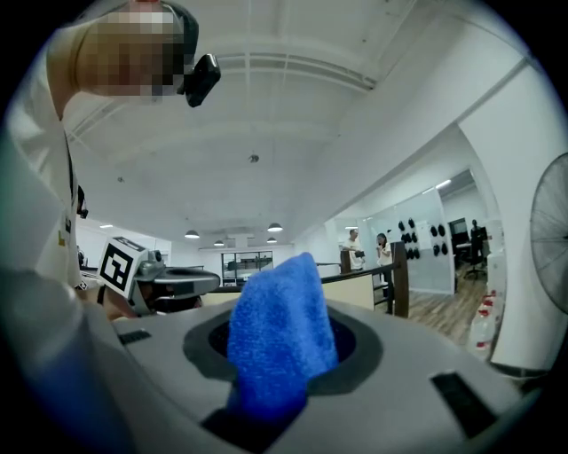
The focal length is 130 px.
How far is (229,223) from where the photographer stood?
6093 millimetres

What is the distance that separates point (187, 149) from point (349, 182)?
3381mm

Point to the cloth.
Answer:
(280, 337)

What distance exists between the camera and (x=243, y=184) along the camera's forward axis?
12.412 feet

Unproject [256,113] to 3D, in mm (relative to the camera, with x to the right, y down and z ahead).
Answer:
(-511, -2016, 1878)

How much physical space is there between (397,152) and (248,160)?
7.042ft

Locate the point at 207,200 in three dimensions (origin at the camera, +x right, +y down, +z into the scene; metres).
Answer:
(-2.684, -0.990, 4.173)

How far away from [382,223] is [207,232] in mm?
7580

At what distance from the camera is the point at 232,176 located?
336.7 cm

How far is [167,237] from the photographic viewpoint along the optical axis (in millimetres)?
4554

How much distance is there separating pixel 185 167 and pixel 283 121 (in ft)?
8.253

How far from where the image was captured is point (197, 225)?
18.527 ft

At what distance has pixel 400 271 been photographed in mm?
1380

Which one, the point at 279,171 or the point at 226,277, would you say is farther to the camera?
the point at 226,277

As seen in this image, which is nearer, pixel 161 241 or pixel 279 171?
pixel 279 171

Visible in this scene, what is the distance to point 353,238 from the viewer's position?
2971mm

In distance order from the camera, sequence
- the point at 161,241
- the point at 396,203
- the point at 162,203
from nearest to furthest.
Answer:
the point at 396,203
the point at 162,203
the point at 161,241

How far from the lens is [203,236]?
254.40 inches
